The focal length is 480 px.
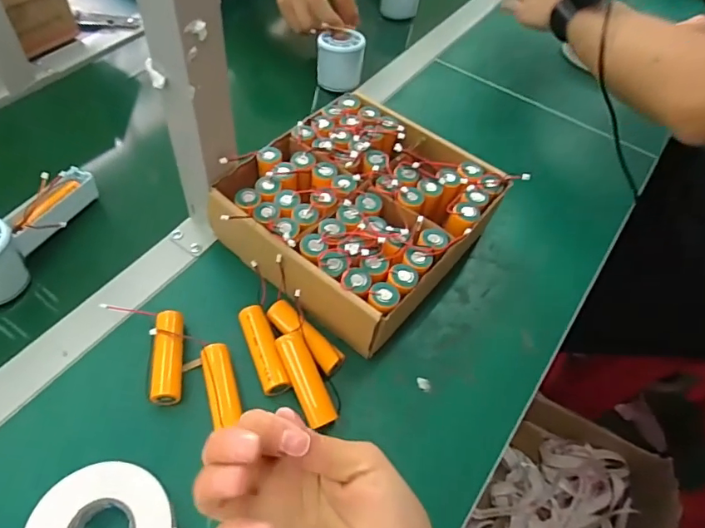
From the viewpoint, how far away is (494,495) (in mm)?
778

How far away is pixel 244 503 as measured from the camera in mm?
210

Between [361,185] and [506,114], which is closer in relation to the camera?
[361,185]

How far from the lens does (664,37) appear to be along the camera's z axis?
461mm

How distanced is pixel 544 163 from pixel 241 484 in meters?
0.60

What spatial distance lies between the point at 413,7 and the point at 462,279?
1.565ft

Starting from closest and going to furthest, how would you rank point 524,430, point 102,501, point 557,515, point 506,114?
point 102,501 → point 506,114 → point 557,515 → point 524,430

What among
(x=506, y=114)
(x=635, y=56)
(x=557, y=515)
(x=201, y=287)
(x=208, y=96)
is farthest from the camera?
(x=557, y=515)

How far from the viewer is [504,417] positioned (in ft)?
1.26

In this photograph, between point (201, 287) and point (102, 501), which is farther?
point (201, 287)

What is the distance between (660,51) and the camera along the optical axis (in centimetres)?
46.3

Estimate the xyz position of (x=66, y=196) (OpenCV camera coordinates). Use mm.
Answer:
(-271, -64, 428)

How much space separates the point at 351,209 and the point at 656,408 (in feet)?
3.82

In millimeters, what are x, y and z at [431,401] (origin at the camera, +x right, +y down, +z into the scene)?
(61, 108, 389)

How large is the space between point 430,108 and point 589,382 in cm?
56.3

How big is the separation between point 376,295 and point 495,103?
46.1 centimetres

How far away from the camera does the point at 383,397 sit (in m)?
0.39

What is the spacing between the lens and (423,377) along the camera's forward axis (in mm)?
395

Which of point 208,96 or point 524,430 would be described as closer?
point 208,96

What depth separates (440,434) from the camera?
1.232 ft

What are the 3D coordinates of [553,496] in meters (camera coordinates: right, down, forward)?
(0.308, 0.362, 0.785)

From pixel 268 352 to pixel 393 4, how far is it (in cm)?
58.9

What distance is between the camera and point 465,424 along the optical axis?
1.247ft
